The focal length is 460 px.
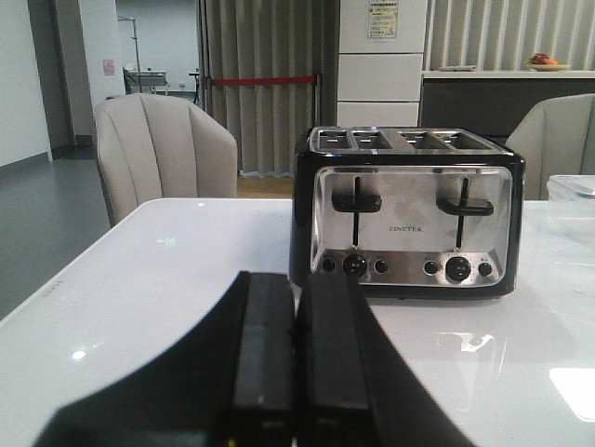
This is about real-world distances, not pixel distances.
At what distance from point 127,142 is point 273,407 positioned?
1370 mm

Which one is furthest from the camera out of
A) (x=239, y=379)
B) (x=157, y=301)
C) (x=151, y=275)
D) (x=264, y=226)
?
(x=264, y=226)

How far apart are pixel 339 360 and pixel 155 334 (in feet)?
1.43

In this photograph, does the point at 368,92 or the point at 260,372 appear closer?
the point at 260,372

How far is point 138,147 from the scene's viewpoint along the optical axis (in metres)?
1.36

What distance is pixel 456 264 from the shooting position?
0.51 metres

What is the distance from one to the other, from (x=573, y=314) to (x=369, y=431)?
536 mm

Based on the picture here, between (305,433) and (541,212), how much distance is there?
87.7cm

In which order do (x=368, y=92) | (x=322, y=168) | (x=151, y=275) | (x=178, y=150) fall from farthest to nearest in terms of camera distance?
1. (x=368, y=92)
2. (x=178, y=150)
3. (x=151, y=275)
4. (x=322, y=168)

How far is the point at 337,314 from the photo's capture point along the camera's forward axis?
3.85 inches

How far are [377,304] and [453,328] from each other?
0.282ft

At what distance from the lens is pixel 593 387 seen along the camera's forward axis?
39.7 cm

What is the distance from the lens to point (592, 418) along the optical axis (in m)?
0.36

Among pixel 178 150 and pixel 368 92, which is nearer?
pixel 178 150

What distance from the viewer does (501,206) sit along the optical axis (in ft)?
1.63

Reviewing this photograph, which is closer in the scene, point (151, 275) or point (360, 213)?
point (360, 213)

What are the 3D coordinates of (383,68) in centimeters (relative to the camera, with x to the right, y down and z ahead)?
(38.4, -61.0, 206.5)

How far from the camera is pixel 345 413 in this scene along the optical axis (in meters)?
0.07

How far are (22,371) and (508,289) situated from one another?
501 mm

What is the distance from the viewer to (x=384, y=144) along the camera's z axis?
568mm

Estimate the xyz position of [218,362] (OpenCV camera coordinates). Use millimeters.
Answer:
(-13, 27, 78)

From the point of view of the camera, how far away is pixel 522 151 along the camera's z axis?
1.26 m

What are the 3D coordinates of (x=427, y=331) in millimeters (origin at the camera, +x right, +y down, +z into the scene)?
(135, 132, 480)
